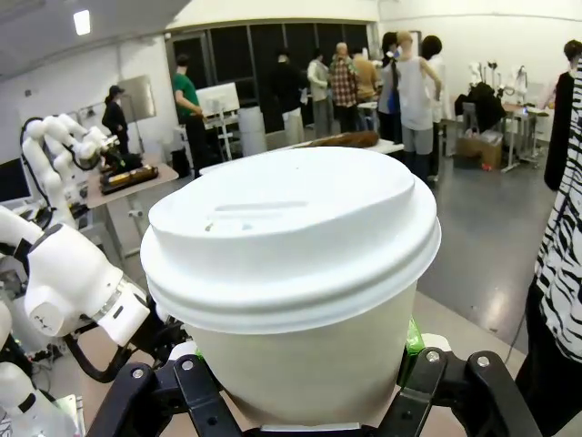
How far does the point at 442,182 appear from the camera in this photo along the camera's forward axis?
3.675 metres

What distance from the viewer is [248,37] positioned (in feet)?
19.471

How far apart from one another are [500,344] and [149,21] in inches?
228.39

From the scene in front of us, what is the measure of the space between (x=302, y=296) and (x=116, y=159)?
7.423ft

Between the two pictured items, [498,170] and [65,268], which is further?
[498,170]

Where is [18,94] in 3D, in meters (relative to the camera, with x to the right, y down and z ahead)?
(-4.718, -2.273, 3.974)

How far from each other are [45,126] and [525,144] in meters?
5.525

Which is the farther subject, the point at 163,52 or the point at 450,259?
the point at 163,52

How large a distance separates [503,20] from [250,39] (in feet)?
16.434

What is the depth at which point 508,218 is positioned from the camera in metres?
2.712

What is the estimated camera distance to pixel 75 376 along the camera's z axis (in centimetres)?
173.6

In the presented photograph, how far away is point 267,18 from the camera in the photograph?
5.835m

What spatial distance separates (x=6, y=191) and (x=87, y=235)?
4.254ft

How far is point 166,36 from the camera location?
514.7 cm

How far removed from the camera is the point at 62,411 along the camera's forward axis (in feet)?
2.006

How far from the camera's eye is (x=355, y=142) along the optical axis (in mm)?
1980

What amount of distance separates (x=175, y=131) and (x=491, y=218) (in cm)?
487.7

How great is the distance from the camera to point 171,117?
578.1 cm

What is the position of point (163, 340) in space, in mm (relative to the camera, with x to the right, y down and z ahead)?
(-187, 168, 440)

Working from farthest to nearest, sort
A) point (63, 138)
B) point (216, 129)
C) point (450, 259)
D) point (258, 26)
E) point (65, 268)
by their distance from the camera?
point (258, 26) → point (216, 129) → point (450, 259) → point (63, 138) → point (65, 268)

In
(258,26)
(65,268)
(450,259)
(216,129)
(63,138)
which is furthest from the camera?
(258,26)

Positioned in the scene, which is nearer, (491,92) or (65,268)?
(65,268)

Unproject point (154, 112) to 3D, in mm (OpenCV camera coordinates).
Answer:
(-2549, -2102, 5563)
